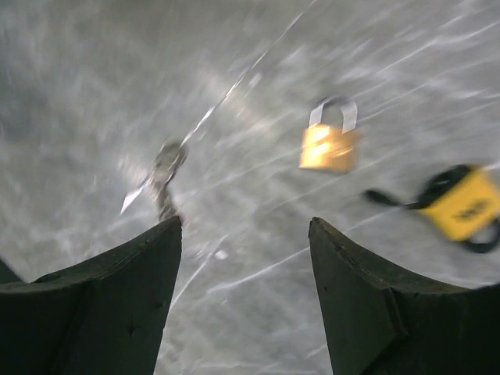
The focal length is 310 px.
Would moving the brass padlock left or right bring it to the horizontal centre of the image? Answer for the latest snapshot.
left
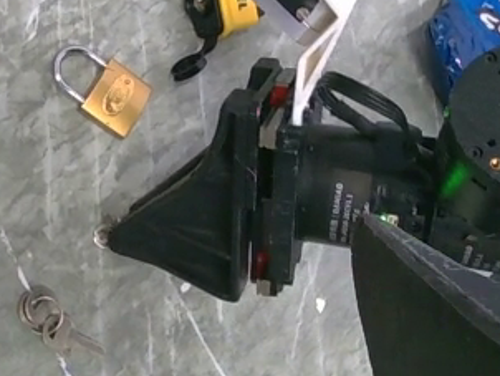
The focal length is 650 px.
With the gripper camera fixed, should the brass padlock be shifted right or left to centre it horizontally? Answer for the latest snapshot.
right
